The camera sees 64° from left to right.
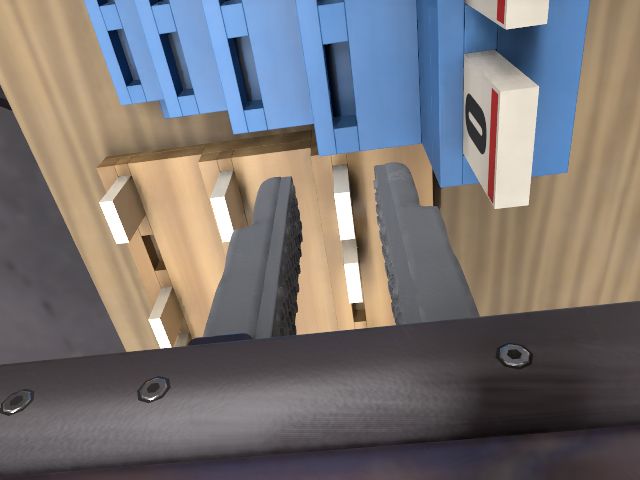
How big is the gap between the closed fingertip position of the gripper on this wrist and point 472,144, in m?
0.05

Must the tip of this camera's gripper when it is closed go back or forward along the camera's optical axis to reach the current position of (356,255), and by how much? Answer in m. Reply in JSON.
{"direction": "forward", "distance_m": 0.204}

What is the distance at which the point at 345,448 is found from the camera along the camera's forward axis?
0.06m

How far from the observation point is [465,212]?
0.45m

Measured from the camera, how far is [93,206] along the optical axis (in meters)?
0.45

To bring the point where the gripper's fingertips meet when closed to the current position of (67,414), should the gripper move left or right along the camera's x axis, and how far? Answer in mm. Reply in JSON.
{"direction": "left", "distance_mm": 41}

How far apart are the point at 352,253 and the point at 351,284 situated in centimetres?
2.2

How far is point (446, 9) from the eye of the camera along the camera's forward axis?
16.5cm

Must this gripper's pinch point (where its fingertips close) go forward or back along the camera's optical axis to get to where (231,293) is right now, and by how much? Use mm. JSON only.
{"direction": "back", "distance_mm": 52}

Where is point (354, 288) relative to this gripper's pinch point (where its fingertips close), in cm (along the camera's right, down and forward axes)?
(2.0, 4.8, 20.9)

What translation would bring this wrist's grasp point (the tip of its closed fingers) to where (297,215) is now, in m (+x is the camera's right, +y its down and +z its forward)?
(-0.012, 0.006, -0.008)

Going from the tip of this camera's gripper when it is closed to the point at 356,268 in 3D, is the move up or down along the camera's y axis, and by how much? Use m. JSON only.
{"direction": "down", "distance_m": 0.033}

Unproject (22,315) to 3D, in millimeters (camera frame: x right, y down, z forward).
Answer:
(-908, 231, 1570)

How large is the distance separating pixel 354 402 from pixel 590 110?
406 millimetres

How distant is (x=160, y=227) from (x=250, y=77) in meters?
0.19

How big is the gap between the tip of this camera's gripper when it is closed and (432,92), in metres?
0.06

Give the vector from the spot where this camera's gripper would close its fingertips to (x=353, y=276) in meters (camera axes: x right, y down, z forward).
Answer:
(0.019, 0.039, 0.204)

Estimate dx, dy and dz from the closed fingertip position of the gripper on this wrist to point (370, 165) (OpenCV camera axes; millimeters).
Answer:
(31, -40, 203)

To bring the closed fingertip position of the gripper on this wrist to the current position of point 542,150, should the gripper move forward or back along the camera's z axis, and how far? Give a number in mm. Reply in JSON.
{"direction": "forward", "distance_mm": 27}

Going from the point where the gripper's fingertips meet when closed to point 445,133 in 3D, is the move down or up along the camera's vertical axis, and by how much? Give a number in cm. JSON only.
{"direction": "up", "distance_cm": 2.5}
